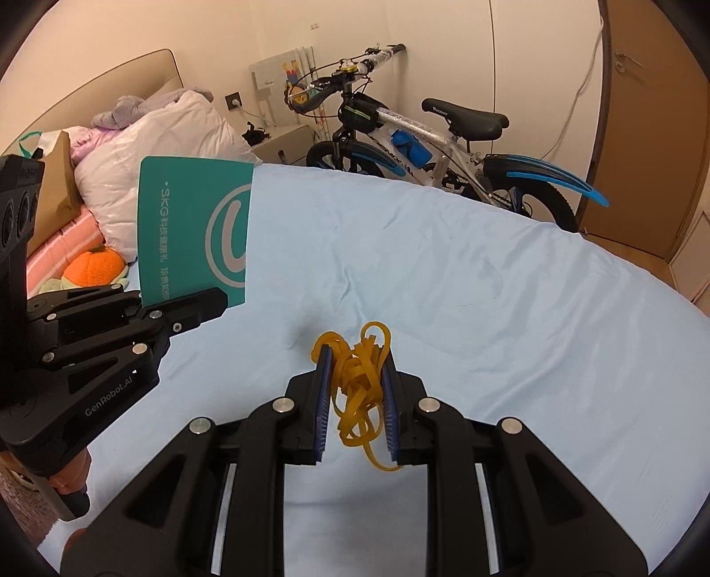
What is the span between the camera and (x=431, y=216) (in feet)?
1.381

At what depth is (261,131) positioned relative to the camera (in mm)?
999

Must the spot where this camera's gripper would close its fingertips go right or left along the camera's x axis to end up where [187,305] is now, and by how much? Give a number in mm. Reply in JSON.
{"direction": "left", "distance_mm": 90}

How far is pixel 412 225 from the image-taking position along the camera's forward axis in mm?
410

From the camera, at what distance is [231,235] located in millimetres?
142

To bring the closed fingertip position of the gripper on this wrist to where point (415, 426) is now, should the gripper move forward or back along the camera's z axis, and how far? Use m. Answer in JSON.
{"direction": "back", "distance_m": 0.057}

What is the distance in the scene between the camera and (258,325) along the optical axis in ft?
1.030

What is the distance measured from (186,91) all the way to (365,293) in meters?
0.802

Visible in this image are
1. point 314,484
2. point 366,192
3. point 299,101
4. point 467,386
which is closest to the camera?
point 314,484

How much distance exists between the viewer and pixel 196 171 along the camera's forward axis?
109mm

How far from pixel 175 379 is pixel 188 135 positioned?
57.6cm

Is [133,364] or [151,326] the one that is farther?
[151,326]

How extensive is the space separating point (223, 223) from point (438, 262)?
0.278 metres

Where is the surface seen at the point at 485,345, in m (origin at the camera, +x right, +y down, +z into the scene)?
(0.133, 0.061, 0.252)

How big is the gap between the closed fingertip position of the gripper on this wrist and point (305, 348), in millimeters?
165

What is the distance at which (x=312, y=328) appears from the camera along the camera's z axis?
0.982 ft

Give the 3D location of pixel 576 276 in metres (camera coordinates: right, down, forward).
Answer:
(0.305, -0.012, 0.285)

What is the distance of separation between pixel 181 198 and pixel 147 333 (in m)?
0.065

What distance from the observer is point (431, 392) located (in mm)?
229

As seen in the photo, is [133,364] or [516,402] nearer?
[133,364]

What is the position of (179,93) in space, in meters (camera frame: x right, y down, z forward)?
(-0.515, -0.565, 0.526)

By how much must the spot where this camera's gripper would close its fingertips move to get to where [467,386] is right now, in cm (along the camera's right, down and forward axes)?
(10.4, 5.7, 9.6)

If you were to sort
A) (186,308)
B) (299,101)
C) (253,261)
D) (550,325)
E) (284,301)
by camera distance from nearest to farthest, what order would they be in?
(186,308) → (550,325) → (284,301) → (253,261) → (299,101)

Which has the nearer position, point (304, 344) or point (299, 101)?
point (304, 344)

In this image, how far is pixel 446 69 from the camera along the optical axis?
70.7 centimetres

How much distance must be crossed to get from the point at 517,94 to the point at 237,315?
1.027 metres

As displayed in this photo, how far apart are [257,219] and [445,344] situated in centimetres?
40.9
